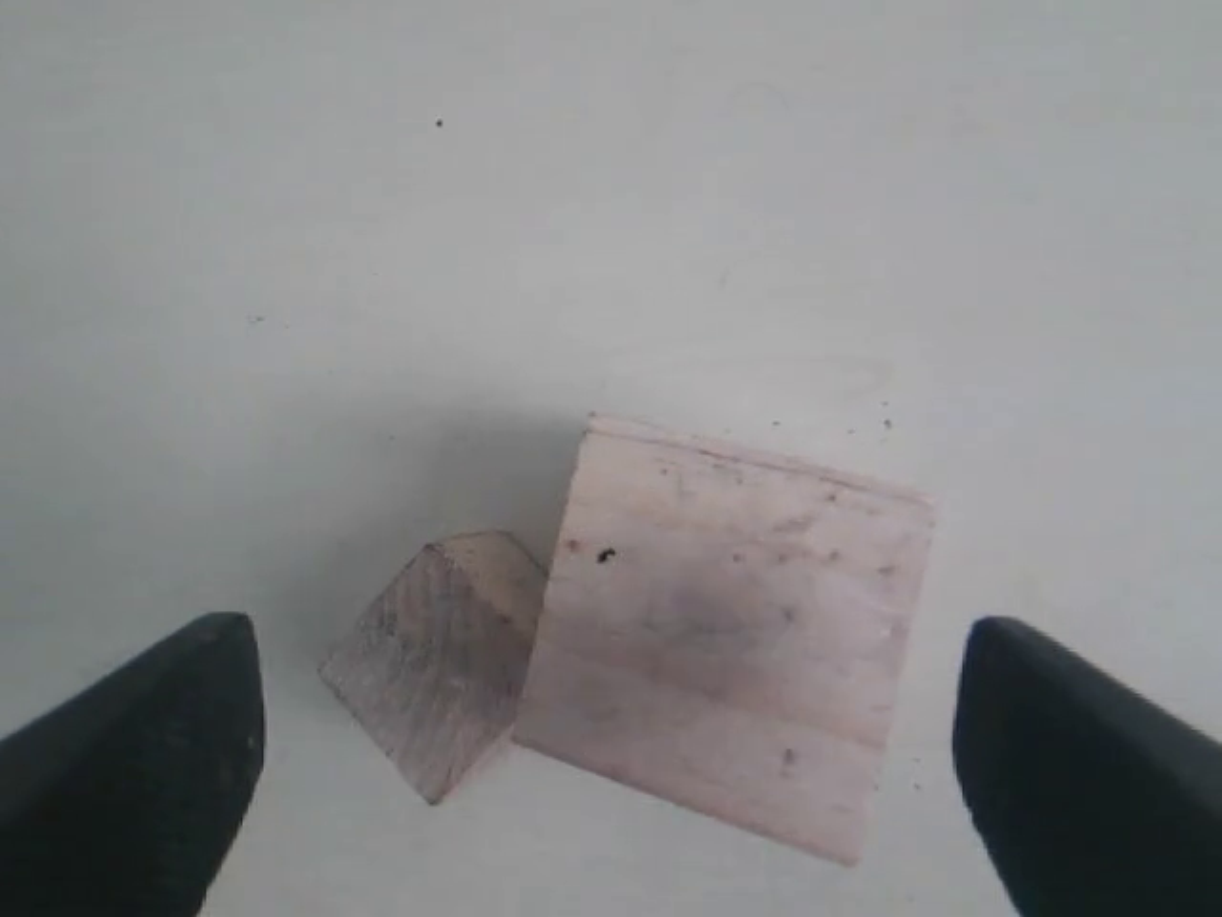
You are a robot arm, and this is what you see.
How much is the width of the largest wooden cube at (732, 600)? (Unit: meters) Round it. I'd put it at 0.06m.
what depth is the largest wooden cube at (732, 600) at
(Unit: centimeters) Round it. Around 16cm.
